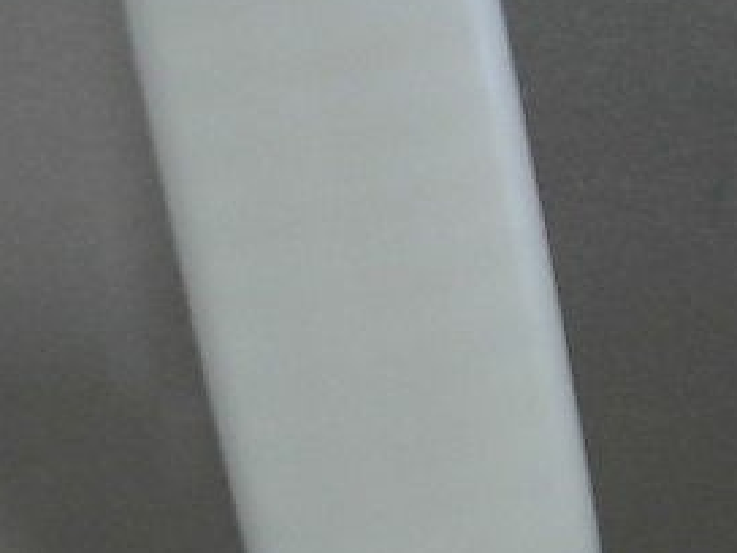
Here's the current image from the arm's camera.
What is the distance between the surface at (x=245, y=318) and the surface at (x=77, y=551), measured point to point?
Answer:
0.050 m.
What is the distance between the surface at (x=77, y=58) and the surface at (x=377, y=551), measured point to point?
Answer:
0.087 m.
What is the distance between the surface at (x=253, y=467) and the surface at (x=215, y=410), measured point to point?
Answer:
0.011 m.
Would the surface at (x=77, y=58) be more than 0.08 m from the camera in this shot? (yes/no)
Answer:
Yes.
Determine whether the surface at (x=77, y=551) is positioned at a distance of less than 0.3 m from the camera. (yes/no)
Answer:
Yes.
